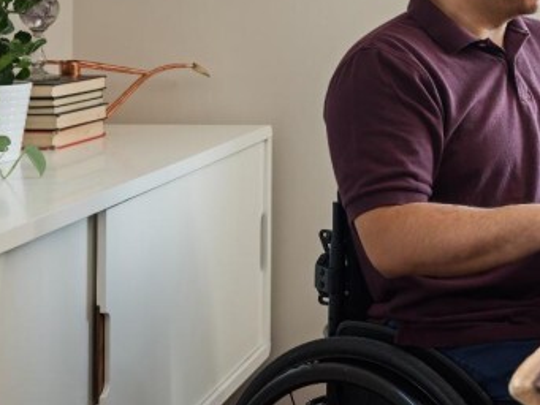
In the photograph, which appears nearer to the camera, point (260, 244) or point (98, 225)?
point (98, 225)

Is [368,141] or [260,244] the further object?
[260,244]

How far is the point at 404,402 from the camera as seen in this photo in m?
1.78

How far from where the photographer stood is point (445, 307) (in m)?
2.04

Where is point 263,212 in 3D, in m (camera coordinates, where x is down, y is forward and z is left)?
(0.02, 3.32, 0.01)

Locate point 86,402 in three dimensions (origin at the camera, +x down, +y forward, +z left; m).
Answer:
(0.32, 2.30, 0.29)

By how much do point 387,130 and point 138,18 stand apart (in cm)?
153

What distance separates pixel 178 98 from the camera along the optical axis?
11.3 ft

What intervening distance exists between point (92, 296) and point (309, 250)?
1202 mm

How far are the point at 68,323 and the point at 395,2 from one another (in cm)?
144

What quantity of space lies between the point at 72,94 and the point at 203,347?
57 centimetres

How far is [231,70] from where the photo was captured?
342 cm

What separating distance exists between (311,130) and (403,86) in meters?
1.36

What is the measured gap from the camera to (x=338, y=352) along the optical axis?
73.2 inches

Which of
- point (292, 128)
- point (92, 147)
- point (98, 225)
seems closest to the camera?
point (98, 225)

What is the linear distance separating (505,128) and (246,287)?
3.76 feet

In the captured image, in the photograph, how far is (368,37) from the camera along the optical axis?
217 cm

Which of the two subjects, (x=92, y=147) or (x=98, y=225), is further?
(x=92, y=147)

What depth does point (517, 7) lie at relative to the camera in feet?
7.50

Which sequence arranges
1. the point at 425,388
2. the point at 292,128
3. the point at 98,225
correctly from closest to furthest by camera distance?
the point at 425,388
the point at 98,225
the point at 292,128

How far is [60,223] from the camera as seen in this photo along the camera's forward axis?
211 cm

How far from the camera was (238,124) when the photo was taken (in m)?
3.43

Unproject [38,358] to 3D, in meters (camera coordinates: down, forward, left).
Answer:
(0.23, 2.10, 0.33)
